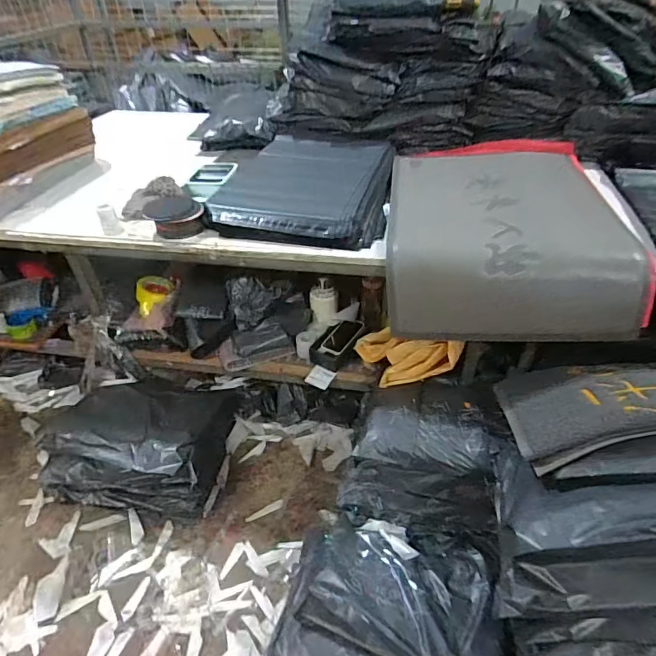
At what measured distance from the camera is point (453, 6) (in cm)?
136.0

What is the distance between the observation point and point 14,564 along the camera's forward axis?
4.266ft

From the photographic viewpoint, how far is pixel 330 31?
141.7cm

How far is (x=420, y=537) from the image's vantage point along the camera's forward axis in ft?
3.834

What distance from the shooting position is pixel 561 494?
0.845 meters

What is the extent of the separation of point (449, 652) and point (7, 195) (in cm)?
165.6

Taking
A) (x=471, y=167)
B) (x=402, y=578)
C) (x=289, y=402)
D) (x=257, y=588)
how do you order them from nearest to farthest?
(x=402, y=578), (x=257, y=588), (x=471, y=167), (x=289, y=402)

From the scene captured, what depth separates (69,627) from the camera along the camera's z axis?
1.178 metres

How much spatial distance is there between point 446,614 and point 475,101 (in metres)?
1.441

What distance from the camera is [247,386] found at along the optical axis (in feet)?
5.384

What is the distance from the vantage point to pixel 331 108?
5.109 feet

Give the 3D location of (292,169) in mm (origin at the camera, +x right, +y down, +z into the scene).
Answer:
(-107, -472, 1394)

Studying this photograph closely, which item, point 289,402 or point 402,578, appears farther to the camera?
point 289,402

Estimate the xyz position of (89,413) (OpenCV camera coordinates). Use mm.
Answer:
(-745, 271, 1442)

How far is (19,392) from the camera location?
1.788 metres

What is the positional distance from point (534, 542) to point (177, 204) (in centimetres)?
115.7

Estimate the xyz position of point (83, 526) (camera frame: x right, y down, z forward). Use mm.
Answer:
(-735, 600, 1375)

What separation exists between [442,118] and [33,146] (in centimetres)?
126.5

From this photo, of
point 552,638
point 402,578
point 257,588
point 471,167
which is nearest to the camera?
point 552,638

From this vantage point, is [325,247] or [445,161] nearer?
[325,247]

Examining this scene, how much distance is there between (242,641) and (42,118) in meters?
1.593

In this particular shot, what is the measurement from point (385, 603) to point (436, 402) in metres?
0.491

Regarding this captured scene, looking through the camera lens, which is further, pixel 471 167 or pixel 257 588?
pixel 471 167
